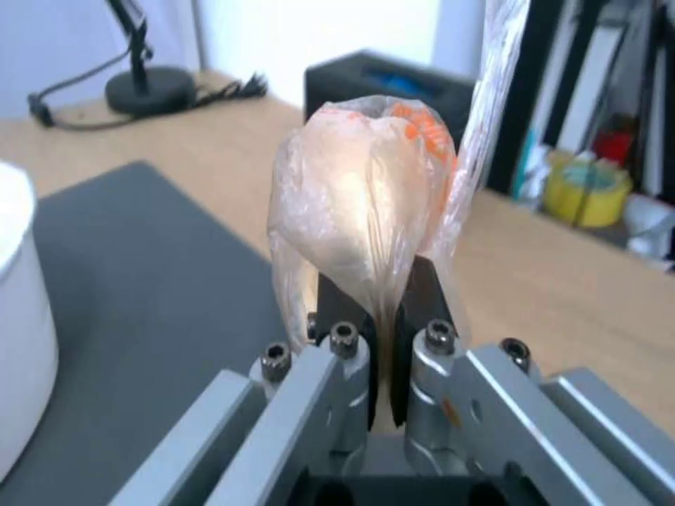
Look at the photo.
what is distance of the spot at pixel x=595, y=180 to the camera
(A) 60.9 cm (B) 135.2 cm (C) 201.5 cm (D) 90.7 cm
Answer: (A)
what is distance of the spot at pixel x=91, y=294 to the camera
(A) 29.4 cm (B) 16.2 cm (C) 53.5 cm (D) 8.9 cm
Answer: (A)
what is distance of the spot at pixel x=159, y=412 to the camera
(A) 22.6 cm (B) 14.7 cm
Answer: (A)
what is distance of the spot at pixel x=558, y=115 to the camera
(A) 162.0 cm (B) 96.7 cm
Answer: (B)
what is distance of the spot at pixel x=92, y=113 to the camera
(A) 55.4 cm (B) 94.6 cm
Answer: (A)
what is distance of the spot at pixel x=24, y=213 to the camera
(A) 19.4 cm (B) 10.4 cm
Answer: (A)
